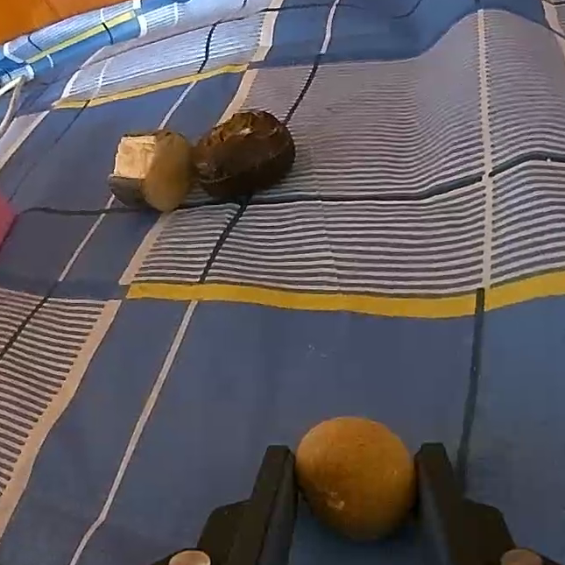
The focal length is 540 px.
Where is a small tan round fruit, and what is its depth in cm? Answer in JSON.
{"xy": [354, 488], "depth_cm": 10.5}
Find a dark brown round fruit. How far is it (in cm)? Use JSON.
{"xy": [243, 151], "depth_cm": 19.5}
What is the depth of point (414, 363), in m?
0.142
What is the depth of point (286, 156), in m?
0.200
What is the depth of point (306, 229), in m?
0.184
